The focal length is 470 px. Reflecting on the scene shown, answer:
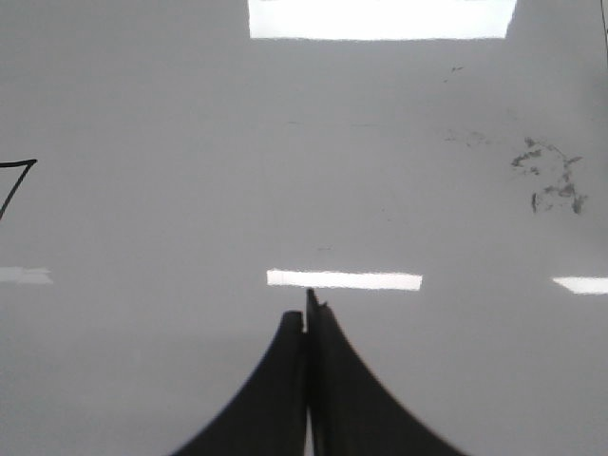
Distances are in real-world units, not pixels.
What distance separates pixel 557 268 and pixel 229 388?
0.807 ft

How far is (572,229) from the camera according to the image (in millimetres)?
342

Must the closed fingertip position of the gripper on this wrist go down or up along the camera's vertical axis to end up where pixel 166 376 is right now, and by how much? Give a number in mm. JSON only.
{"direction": "down", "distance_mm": 78}

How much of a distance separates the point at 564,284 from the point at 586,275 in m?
0.017

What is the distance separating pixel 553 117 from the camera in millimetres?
360

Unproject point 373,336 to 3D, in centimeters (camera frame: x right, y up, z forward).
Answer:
(5.1, -8.4, 32.9)

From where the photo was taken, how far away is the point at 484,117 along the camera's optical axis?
1.181ft

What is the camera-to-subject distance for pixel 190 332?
33.0 cm

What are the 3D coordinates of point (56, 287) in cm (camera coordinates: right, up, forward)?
(-17.5, -5.0, 33.8)

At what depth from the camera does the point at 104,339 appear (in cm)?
33.0

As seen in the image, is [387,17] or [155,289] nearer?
[155,289]

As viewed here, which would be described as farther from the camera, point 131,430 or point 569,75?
point 569,75

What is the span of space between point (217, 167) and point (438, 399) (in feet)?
0.746

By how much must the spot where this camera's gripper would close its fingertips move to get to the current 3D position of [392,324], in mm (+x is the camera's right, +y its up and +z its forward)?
(62, -43, 213)

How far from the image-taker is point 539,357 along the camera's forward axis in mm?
325

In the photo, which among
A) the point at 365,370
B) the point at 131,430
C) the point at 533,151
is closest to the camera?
the point at 365,370

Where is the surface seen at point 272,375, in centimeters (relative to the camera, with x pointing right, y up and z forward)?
(-0.5, -2.8, 8.2)

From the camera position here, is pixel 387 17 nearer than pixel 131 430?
No

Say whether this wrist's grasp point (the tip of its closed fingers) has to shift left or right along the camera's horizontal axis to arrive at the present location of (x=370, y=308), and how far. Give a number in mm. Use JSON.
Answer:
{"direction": "right", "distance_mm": 46}

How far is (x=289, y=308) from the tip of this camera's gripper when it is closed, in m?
0.219

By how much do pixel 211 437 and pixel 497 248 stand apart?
315 millimetres

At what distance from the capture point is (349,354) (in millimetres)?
89

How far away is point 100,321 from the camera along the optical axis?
33.3 centimetres

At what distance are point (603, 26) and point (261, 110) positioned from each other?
0.280m

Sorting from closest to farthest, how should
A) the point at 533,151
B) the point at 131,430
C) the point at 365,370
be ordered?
the point at 365,370 → the point at 131,430 → the point at 533,151

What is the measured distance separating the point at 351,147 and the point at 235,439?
307mm

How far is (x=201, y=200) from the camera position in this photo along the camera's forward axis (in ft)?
1.145
